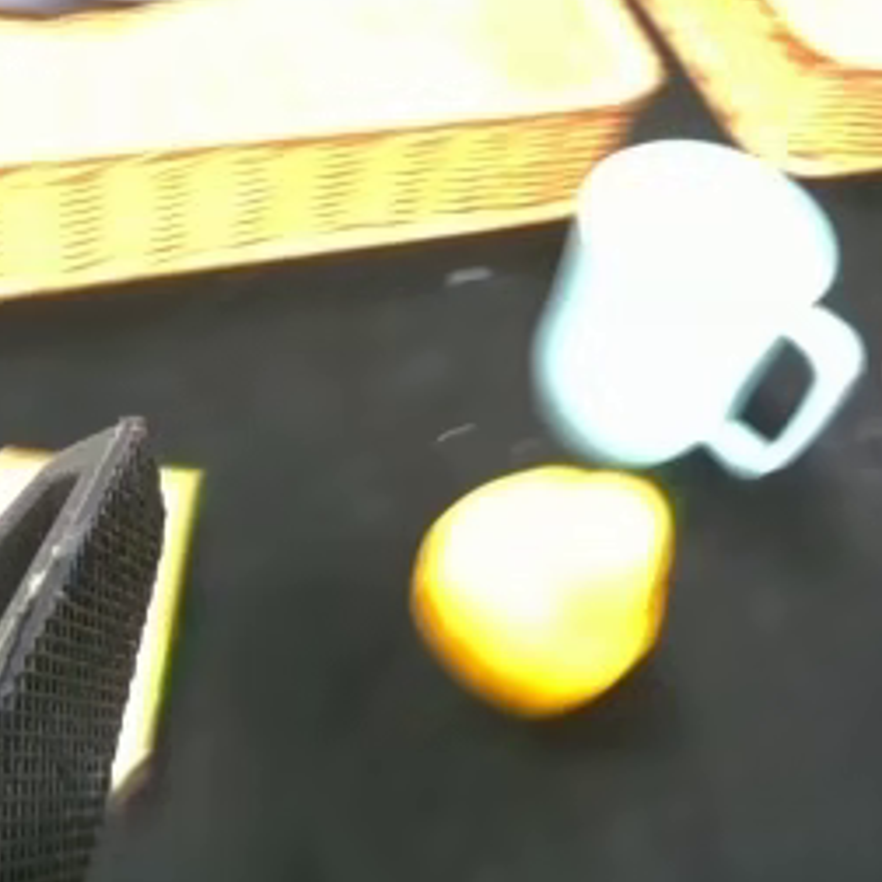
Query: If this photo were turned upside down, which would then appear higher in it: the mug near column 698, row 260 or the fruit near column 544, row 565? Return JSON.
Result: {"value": "the fruit"}
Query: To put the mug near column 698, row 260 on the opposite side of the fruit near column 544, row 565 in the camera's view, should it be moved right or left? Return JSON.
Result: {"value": "left"}
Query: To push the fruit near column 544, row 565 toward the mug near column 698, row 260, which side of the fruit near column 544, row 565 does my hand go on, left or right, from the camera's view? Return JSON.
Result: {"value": "left"}
